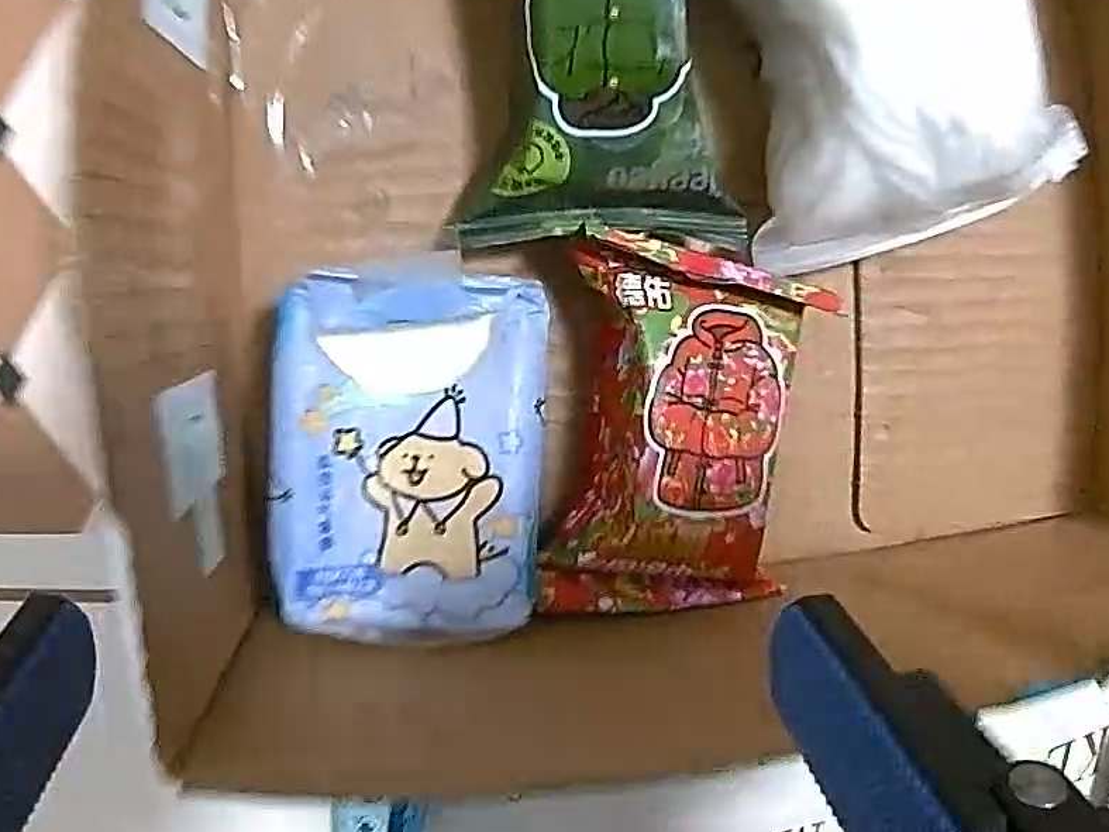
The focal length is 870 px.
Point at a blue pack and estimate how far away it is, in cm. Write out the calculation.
Pixel: (407, 382)
Edge pixels: (396, 639), (414, 269)
Apparent size = √((414 − 396)² + (639 − 269)²) = 370 px
Actual size ≈ 10.1 cm
Distance from the camera = focal length × actual size ÷ apparent size = 870 × 10.1 ÷ 370 = 23.7 cm
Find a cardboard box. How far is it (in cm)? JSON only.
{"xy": [1050, 389], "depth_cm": 26.3}
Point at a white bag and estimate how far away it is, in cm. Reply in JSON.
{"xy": [885, 7], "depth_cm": 20.2}
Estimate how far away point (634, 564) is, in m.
0.24
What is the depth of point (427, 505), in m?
0.23
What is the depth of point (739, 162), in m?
0.26
